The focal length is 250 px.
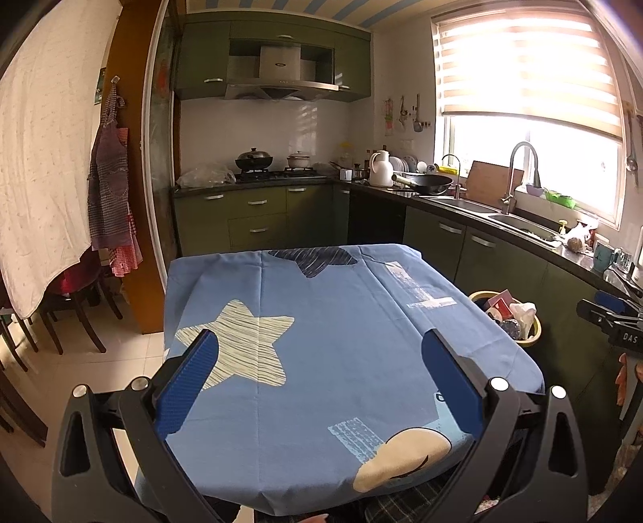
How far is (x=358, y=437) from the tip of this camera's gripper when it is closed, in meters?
0.185

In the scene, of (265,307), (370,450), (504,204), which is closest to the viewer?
(370,450)

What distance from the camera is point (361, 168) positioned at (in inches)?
73.73

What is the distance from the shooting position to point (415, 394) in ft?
0.885

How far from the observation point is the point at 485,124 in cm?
119.9

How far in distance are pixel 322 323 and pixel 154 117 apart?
4.816 ft

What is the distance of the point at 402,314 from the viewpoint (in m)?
0.432

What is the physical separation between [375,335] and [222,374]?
243 millimetres

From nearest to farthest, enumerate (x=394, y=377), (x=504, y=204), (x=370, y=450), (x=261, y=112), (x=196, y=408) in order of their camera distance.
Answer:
(x=370, y=450) < (x=196, y=408) < (x=394, y=377) < (x=504, y=204) < (x=261, y=112)

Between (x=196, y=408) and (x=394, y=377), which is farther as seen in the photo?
(x=394, y=377)

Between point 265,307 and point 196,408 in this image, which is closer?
point 196,408

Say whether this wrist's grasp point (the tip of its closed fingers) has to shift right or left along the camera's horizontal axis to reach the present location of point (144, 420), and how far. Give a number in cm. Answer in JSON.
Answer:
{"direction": "left", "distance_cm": 5.1}

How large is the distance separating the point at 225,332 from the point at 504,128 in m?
1.807

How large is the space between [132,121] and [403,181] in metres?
1.446

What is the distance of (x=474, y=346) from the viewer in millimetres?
339

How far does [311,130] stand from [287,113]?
0.983 feet

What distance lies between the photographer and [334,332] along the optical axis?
393 millimetres

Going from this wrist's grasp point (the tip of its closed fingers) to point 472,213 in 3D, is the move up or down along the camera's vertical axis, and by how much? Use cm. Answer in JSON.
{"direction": "up", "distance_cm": 26.4}

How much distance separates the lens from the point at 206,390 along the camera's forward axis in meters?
0.268

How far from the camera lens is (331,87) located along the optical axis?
66.98 inches

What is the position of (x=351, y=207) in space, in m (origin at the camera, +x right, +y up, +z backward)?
(0.233, 0.406, -1.759)

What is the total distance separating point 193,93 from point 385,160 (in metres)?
1.658

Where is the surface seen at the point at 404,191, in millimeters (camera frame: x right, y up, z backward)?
(509, 432, -1382)

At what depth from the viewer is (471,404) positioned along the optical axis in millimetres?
62

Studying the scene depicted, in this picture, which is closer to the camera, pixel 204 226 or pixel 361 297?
pixel 361 297

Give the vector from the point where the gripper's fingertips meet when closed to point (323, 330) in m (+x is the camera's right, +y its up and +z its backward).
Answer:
(0.007, -0.075, -0.266)

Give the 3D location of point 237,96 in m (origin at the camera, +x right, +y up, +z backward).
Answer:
(-0.724, 1.482, -1.741)
